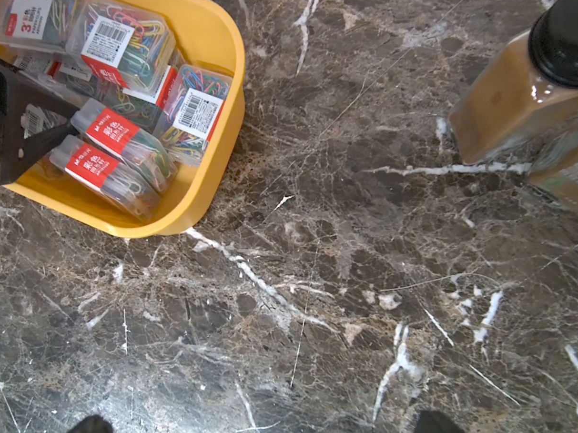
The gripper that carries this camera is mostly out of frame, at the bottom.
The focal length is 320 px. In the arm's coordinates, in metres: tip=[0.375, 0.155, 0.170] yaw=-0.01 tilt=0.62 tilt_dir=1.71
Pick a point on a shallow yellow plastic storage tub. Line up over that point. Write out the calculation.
Shallow yellow plastic storage tub: pixel (202, 24)
Going straight down, the gripper lands at: (287, 349)
Error right in the image ≈ -0.058 m
Error up in the image ≈ 0.220 m
Image right, in the arm's axes = (cos(yaw), sin(yaw)) = (cos(-0.01), sin(-0.01)) = (1.000, -0.010)
Image up, in the arm's axes = (-sin(yaw), cos(yaw)) = (0.010, 1.000)
Move = error right × image right + error up × image up = -0.058 × (1.000, -0.010) + 0.220 × (0.010, 1.000) = (-0.056, 0.221) m
Goal = tip + move = (0.375, 0.155) + (-0.056, 0.221) = (0.319, 0.376) m
Distance to move = √((-0.056)² + 0.221²) = 0.228 m
Lined up to begin with (within 0.02 m)? 0.228 ≥ 0.02, so no
